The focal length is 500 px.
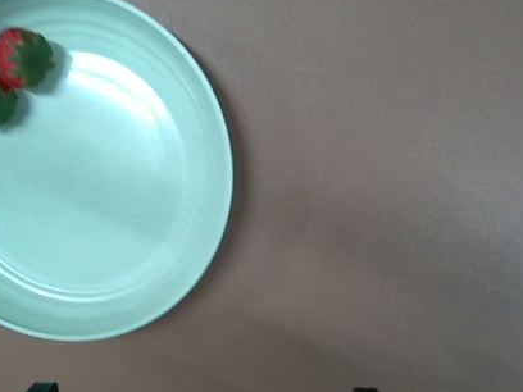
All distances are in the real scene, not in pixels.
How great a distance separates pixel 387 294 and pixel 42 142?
8.88 inches

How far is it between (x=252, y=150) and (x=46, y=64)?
12.4 centimetres

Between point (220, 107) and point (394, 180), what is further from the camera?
point (394, 180)

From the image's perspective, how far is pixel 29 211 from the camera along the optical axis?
297 mm

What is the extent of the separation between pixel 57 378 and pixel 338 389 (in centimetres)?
18.4

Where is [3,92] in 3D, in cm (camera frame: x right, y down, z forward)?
(-14.2, -5.7, 26.9)

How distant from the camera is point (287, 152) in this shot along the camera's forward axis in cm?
29.1

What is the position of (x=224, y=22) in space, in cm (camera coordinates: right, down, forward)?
(-2.1, -9.7, 28.3)

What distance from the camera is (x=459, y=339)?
0.30 metres

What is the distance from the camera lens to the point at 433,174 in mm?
290

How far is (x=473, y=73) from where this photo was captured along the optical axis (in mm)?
282

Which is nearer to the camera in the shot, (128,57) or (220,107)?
(220,107)

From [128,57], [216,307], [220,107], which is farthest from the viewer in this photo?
[216,307]

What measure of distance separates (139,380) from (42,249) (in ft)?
0.34

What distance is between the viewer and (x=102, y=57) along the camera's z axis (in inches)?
11.18

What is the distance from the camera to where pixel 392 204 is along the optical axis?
0.29 metres

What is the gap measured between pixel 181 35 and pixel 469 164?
17.9 cm

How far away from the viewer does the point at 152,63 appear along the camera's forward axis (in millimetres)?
279

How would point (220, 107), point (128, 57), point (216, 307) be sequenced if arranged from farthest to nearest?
point (216, 307)
point (128, 57)
point (220, 107)

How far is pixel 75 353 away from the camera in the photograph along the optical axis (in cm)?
31.4

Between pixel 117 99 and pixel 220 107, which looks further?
pixel 117 99

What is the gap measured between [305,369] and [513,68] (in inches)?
8.31

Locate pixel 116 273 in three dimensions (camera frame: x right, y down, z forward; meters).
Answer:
(-0.089, 0.048, 0.298)
